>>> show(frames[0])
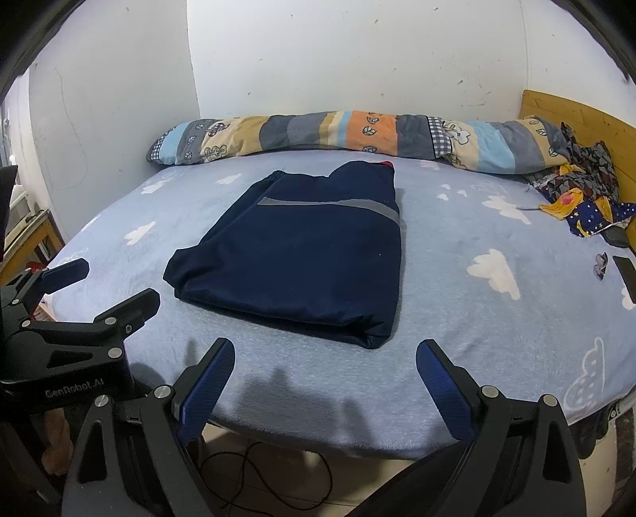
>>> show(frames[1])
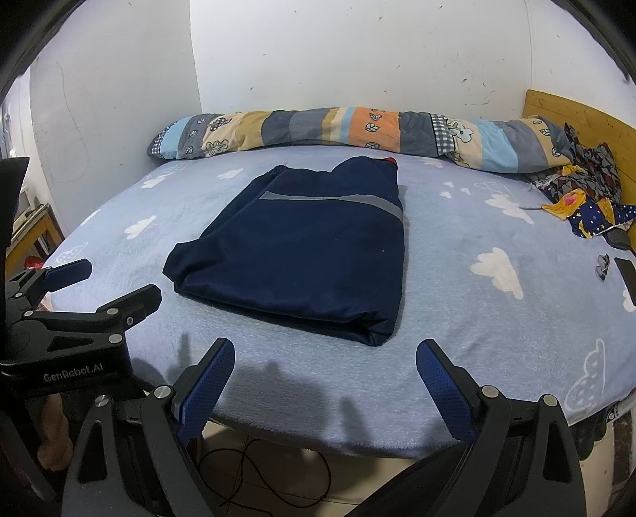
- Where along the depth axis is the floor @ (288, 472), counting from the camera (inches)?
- 14.3 inches
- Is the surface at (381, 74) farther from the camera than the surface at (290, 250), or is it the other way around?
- the surface at (381, 74)
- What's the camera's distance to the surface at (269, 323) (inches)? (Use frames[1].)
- 9.9 inches
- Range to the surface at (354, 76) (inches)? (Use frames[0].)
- 36.0 inches
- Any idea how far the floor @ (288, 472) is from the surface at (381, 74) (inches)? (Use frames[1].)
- 59.1 inches
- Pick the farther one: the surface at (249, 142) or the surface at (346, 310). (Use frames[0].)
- the surface at (249, 142)
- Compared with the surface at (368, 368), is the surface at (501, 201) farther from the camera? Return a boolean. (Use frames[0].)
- true
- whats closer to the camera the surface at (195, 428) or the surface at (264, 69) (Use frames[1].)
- the surface at (195, 428)
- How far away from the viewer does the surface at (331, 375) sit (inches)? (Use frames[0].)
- 8.4 inches
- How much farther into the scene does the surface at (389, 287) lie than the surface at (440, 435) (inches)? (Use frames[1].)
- 2.8 inches
